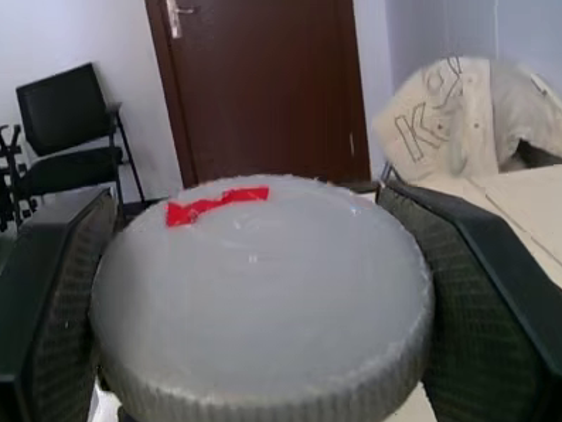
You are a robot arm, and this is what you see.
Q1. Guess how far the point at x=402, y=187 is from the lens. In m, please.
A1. Approximately 0.099 meters.

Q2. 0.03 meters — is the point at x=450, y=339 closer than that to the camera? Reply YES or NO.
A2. NO

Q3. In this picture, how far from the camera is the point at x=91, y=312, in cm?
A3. Close to 7.9 centimeters.

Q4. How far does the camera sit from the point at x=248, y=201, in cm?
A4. I'd say 9.4 centimeters.

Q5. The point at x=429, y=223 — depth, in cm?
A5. The camera is 8.8 centimeters from the point at x=429, y=223.

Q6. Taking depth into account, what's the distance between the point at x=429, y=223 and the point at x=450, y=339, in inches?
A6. My estimate is 0.7 inches.

